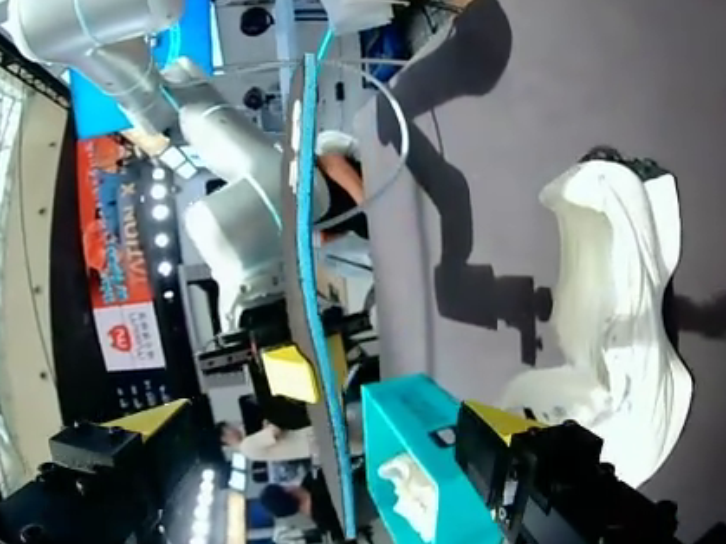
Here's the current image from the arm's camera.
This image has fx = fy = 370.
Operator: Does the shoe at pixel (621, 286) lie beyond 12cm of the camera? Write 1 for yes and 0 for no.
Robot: 1
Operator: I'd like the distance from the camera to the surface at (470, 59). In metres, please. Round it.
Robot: approximately 0.45m
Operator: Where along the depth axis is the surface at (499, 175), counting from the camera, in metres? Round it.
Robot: approximately 0.46m
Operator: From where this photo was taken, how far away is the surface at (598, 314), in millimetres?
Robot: approximately 223mm
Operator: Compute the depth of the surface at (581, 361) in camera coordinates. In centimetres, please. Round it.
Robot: approximately 24cm
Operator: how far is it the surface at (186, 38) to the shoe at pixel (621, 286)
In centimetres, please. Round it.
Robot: approximately 158cm
